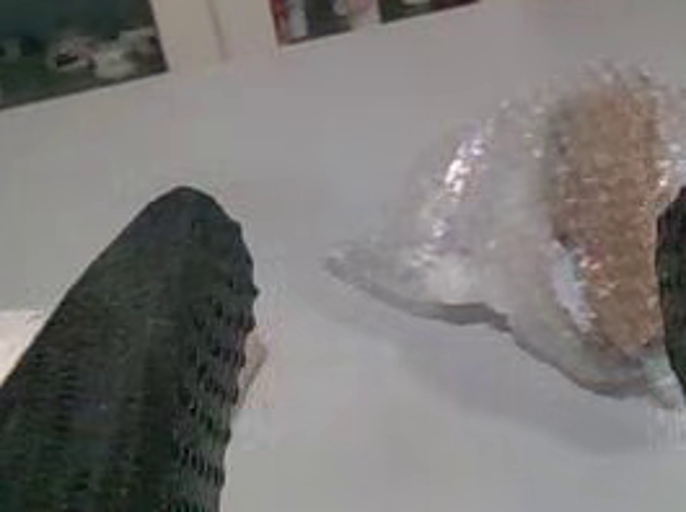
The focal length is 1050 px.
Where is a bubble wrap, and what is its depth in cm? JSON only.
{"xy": [526, 223], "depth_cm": 31.9}
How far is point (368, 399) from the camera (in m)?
0.33
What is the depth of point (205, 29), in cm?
112.0
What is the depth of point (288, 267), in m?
0.42
